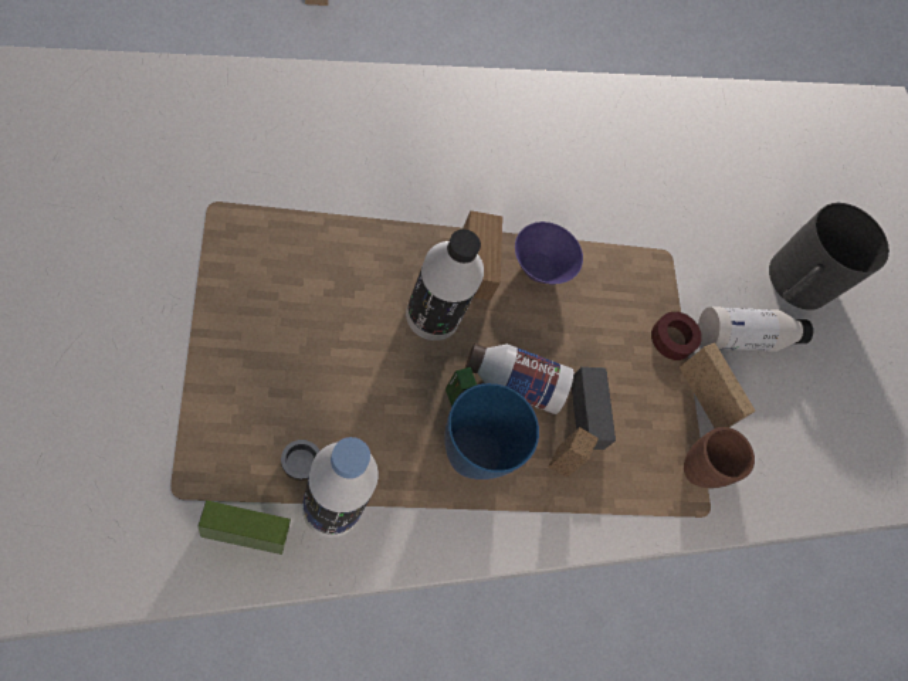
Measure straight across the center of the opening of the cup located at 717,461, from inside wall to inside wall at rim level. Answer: 5.0 cm
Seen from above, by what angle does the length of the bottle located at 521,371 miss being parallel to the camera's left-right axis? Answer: 17°
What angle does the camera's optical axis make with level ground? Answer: 62°
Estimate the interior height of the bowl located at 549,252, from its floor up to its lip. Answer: 3.5 cm
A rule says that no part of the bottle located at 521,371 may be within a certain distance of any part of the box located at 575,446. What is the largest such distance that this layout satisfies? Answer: 2.9 cm
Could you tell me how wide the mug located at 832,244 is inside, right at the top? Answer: 9.3 cm
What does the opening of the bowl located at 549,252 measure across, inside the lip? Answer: 7.9 cm
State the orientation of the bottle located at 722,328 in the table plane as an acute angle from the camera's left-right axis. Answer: 4°
